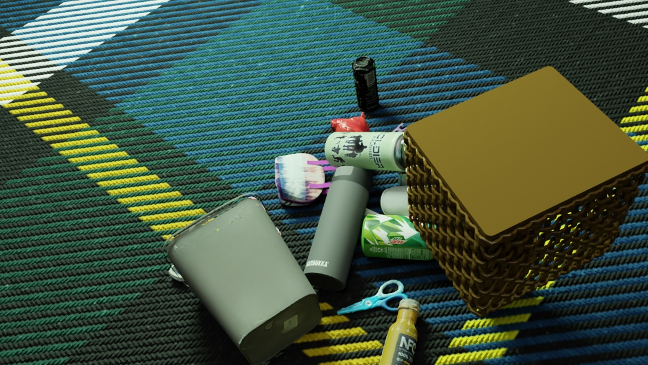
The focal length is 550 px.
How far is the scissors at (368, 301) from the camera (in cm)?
102.3
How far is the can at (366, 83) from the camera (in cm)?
127.8
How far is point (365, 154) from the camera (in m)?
1.053
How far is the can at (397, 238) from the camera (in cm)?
105.8
